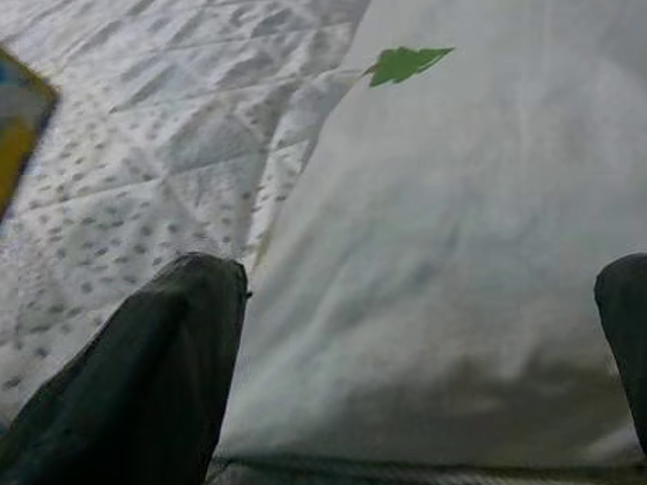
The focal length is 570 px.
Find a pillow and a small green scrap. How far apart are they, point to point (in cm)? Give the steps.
Pillow: pixel (584, 95), depth ≈ 25.9 cm
Small green scrap: pixel (396, 65), depth ≈ 31.7 cm
Offset across the image ≈ 8.9 cm
Depth offset = 31.7 - 25.9 = 5.8 cm
Distance = √(offset across the image² + depth offset²) = √(8.9² + 5.8²) = 10.6 cm
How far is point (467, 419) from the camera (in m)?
0.240
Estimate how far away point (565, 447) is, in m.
0.251
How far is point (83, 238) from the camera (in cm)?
36.8
